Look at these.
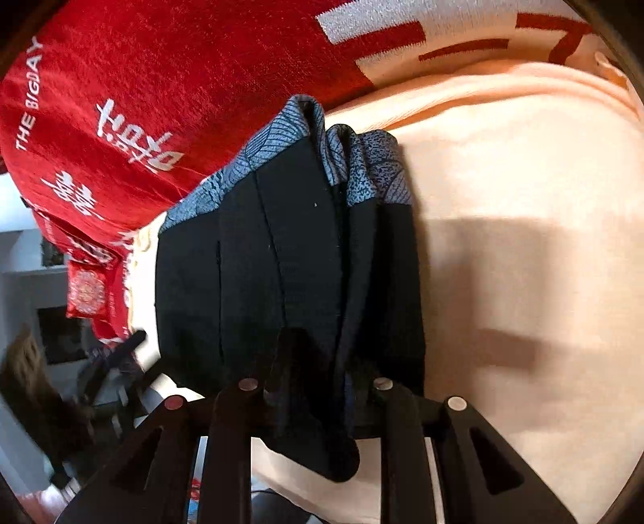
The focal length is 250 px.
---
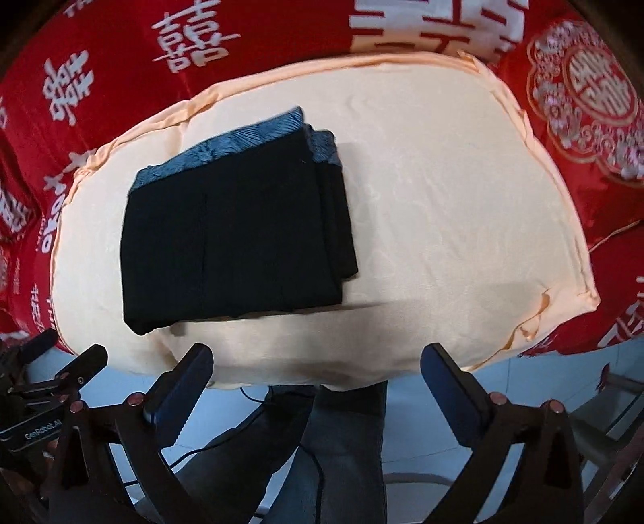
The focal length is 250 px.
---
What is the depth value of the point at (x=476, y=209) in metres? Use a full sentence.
The distance from the camera to the point at (x=476, y=209) is 0.250 meters.
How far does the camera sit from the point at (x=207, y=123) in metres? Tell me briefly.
The point at (x=207, y=123) is at a depth of 0.354 meters.
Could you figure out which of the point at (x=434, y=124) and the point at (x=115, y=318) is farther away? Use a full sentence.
Of the point at (x=434, y=124) and the point at (x=115, y=318), the camera is farther from the point at (x=115, y=318).
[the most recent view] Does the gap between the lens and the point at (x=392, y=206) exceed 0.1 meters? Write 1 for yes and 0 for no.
1
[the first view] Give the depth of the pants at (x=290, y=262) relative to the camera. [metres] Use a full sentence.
The estimated depth of the pants at (x=290, y=262) from the camera is 0.119 meters.
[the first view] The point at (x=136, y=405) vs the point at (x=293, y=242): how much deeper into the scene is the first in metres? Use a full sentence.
Depth-wise, the point at (x=136, y=405) exceeds the point at (x=293, y=242) by 0.026 meters.
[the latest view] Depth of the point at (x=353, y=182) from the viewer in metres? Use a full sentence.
The camera is separated from the point at (x=353, y=182) by 0.273 meters.
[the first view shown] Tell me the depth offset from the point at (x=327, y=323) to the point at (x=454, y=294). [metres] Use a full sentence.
The range offset of the point at (x=454, y=294) beyond the point at (x=327, y=323) is 0.023 meters.
